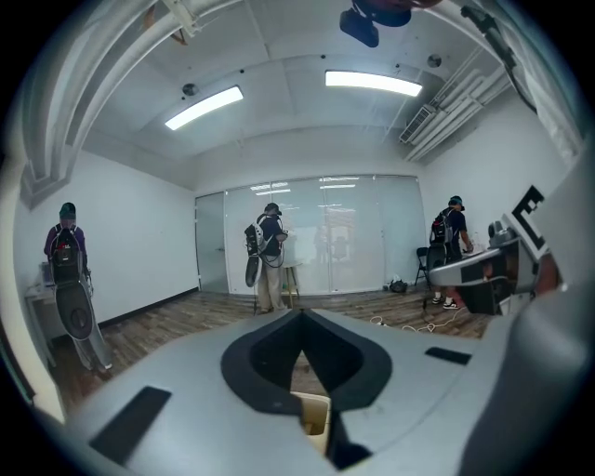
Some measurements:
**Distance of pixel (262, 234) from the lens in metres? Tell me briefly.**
That's 1.87 m.

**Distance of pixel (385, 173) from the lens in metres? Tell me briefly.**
That's 2.49 m.

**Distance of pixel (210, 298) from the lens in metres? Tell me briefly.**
That's 2.50 m.

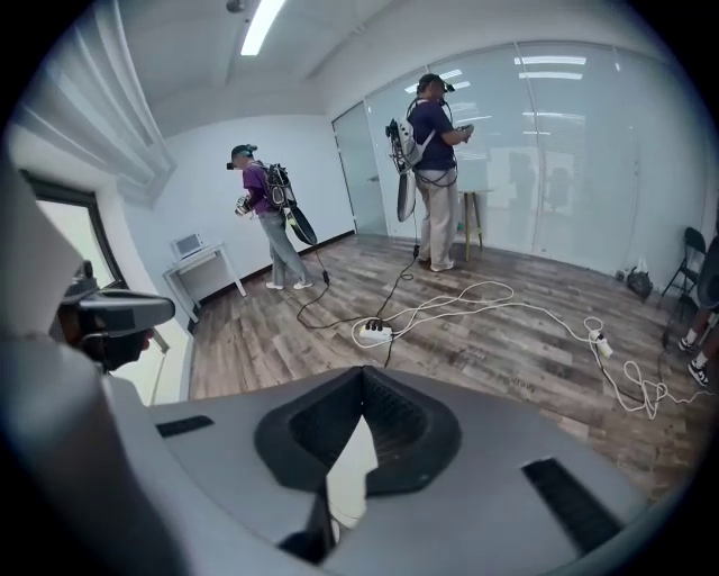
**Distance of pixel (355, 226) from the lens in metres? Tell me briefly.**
That's 3.56 m.

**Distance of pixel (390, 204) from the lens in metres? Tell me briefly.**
That's 2.60 m.

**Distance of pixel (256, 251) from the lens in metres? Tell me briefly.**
That's 2.44 m.

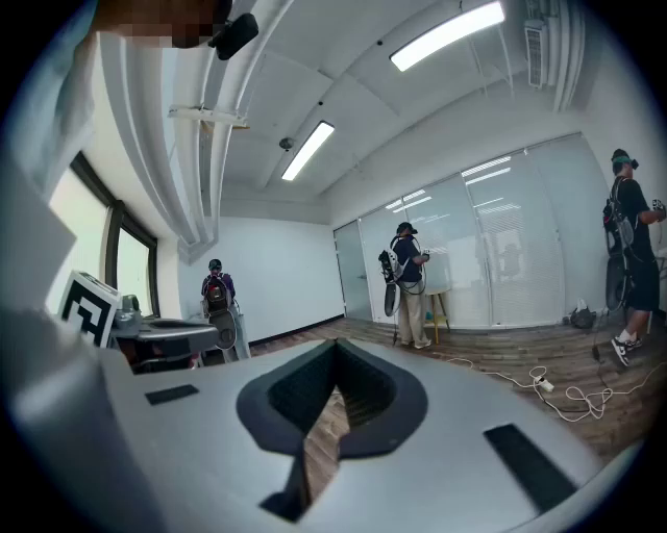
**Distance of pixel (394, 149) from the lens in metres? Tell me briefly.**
That's 2.53 m.

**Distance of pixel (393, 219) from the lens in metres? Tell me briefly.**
That's 2.80 m.

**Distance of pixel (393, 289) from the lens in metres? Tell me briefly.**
That's 1.91 m.

